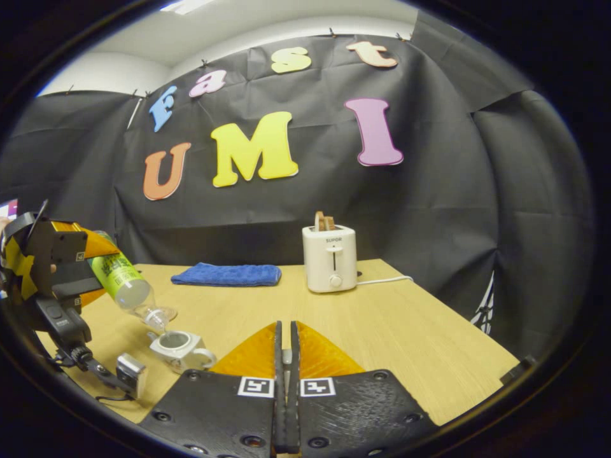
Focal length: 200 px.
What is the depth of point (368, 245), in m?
0.676
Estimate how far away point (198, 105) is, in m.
0.765
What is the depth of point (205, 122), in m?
0.759
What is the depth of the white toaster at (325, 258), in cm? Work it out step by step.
True size ≈ 12.2 cm
Edges: (304, 260), (356, 257)
Size in the image = sqrt((356 - 304)^2 + (260 - 257)^2) = 52 px
Distance from the camera = focal length * true size / size in the image = 200 * 12.2 / 52 = 46.9 cm
